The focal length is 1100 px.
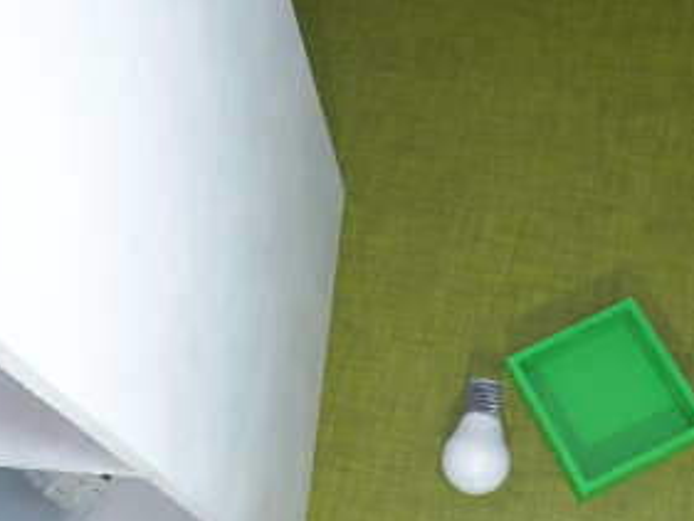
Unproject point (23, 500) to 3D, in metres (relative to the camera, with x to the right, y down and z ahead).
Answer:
(-0.232, 0.171, 0.788)

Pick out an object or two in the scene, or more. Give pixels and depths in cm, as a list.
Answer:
- tray (608,401): 76.9 cm
- bulb (477,440): 72.8 cm

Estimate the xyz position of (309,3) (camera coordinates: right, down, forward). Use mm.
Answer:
(-32, -221, 948)

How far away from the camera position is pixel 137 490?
78.0 centimetres

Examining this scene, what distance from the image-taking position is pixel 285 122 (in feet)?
2.131

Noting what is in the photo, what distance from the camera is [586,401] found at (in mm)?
771

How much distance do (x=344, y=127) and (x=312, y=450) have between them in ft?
0.884

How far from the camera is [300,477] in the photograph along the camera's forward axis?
0.739 meters

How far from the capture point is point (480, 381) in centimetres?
75.6

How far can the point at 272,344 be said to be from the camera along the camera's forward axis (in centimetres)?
64.2

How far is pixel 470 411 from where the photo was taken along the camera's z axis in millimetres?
753

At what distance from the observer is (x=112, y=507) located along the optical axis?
77.7cm
